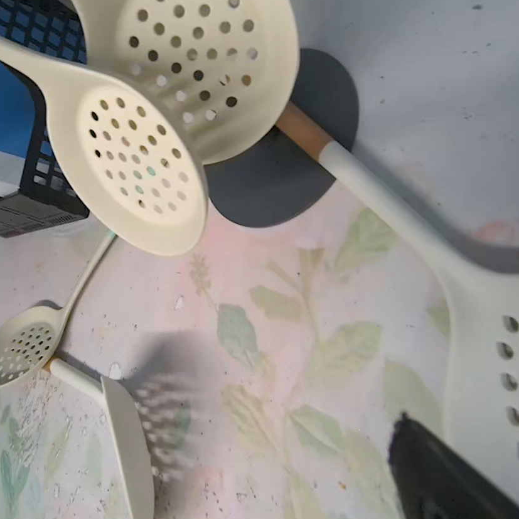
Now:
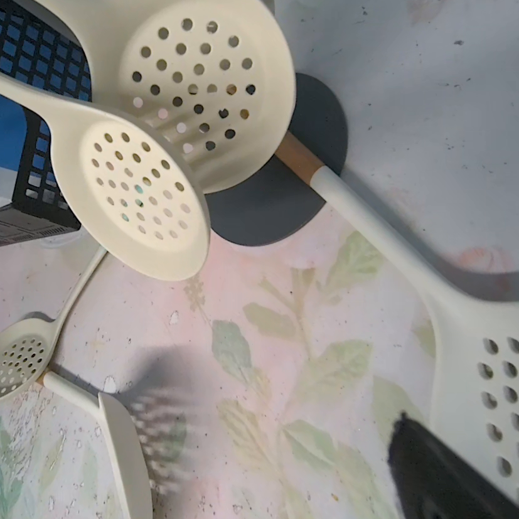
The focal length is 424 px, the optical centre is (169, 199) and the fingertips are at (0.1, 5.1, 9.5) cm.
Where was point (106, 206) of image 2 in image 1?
[105, 180]
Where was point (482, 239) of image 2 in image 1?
[503, 212]
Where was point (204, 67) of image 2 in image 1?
[203, 30]
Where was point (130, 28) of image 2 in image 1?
out of view
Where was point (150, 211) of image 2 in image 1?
[148, 183]
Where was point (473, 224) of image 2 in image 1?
[493, 196]
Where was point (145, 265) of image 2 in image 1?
[145, 240]
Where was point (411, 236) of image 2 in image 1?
[426, 210]
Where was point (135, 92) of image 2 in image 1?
[132, 59]
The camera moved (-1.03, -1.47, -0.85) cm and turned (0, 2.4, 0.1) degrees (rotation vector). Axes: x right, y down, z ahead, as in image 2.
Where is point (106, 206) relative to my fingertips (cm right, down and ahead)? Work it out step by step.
Same point in image 1: (105, 180)
Lens distortion: small
Without the rotation = (105, 180) rotated by (0, -2.4, -0.1) degrees = (87, 180)
Disparity in y = 180 - 206 = -26 px
Pixels from centre = 180 - 199 = -19 px
Depth = (focal length * move down - pixels from centre * move ahead) / disparity = (424 * (-1.47) - (-19) * (-0.85)) / (-26) = (-623.28 - 16.15) / (-26) = -639.43 / (-26) = 24.6 cm
Right of the camera = (x - centre x) * depth / focal length = (106 - 169) * 24.6 / 424 = -3.7 cm
Down from the camera = (y - centre y) * depth / focal length = (206 - 199) * 24.6 / 424 = 0.4 cm
Offset = (right, down, depth) - fingertips = (-3.7, 0.4, 24.6) - (0.1, 5.1, 9.5) = (-3.8, -4.7, 15.1) cm
Is that point where the fingertips would close? no
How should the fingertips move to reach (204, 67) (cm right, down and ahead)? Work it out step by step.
Same point in image 1: (203, 30)
Lens distortion: small
Without the rotation = (203, 30) rotated by (0, -2.4, -0.1) degrees = (185, 30)
Disparity in y = 30 - 67 = -37 px
Pixels from centre = 30 - 199 = -169 px
Depth = (focal length * move down - pixels from centre * move ahead) / disparity = (424 * (-1.47) - (-169) * (-0.85)) / (-37) = (-623.28 - 143.65) / (-37) = -766.93 / (-37) = 20.7 cm
Right of the camera ≈ 1.7 cm
Down from the camera ≈ -6.0 cm
Offset = (right, down, depth) - fingertips = (1.7, -6.0, 20.7) - (0.1, 5.1, 9.5) = (1.6, -11.1, 11.2) cm
Is that point where the fingertips would close? no
